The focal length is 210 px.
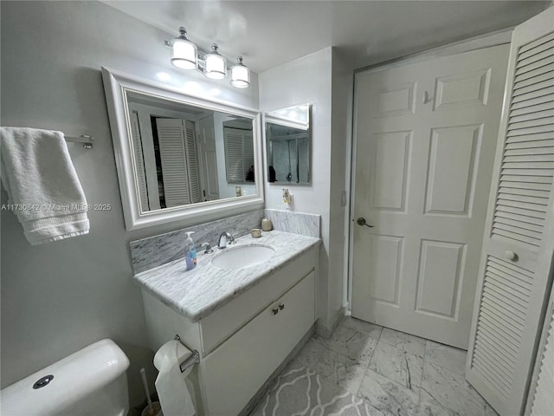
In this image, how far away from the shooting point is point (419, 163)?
57.2 inches

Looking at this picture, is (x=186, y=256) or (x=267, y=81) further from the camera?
(x=267, y=81)

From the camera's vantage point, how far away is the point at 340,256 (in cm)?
177

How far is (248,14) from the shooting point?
1.02 meters

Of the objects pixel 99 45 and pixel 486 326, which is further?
pixel 486 326

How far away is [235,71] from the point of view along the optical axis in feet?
4.41

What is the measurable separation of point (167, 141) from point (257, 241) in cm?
84

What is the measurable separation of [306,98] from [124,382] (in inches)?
71.3

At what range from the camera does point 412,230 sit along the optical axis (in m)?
1.55

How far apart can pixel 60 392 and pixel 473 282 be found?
7.18ft

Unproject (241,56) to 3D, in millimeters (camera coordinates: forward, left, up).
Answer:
(1395, 227, 980)

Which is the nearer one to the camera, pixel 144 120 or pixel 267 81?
pixel 144 120

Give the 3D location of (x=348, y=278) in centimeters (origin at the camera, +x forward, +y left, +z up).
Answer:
(192, -64, -63)

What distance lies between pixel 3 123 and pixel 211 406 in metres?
1.33

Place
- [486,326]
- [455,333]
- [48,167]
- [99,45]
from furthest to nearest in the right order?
[455,333] → [486,326] → [99,45] → [48,167]

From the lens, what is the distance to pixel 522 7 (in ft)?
3.40

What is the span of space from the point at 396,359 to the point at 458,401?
346mm

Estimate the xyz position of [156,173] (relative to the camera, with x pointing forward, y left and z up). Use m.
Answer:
(1.15, 0.65, 0.18)

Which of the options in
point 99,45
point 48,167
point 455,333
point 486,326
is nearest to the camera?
point 48,167

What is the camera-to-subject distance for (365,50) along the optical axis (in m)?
1.40

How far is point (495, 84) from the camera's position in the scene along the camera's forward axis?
3.98ft

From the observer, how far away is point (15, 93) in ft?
2.48

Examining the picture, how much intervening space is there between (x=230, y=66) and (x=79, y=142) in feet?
3.31
